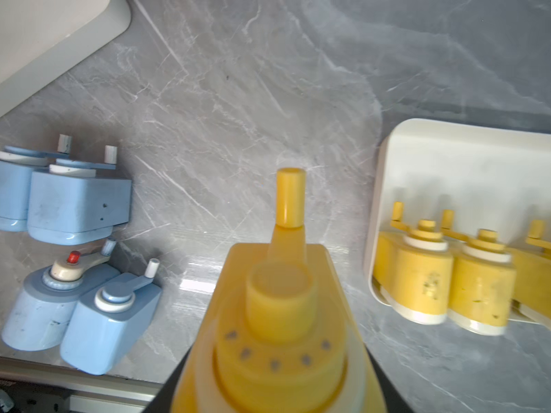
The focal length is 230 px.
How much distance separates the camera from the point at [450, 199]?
27.5 centimetres.

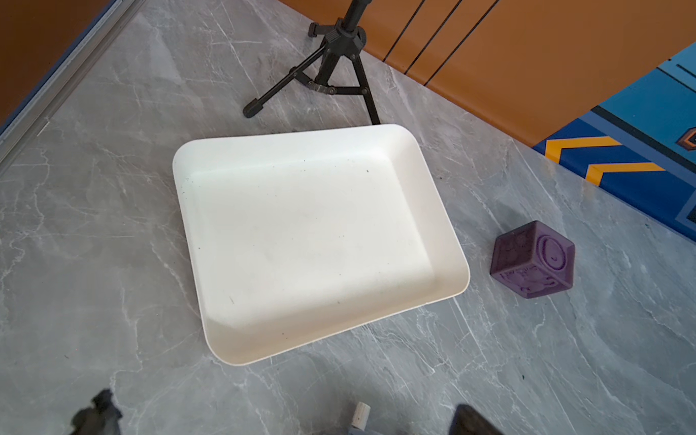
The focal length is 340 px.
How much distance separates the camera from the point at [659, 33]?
47.2 centimetres.

